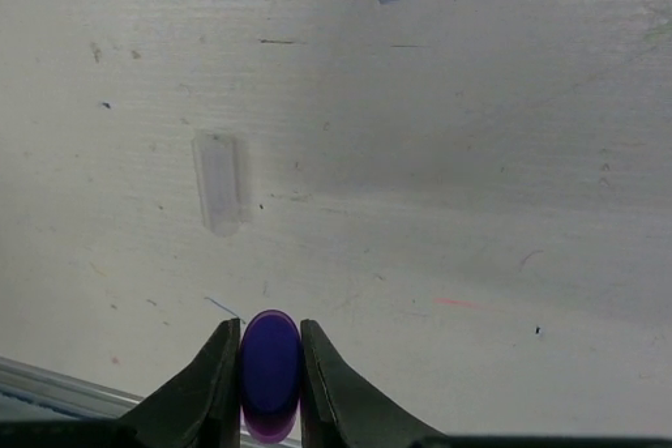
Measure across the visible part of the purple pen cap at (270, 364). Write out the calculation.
Physical size ≈ 3.2 cm
Edge pixels: (270, 310), (270, 442)
Size in pixels = 442 - 310 = 132 px
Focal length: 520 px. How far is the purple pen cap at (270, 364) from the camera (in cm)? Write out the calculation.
Depth = focal length * physical size / size in pixels = 520 * 3.2 / 132 = 12.6 cm
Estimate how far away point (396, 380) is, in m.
0.247
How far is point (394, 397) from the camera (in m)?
0.259
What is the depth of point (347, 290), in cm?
21.1
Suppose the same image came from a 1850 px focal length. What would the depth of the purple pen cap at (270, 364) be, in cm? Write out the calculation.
Depth = focal length * physical size / size in pixels = 1850 * 3.2 / 132 = 44.8 cm
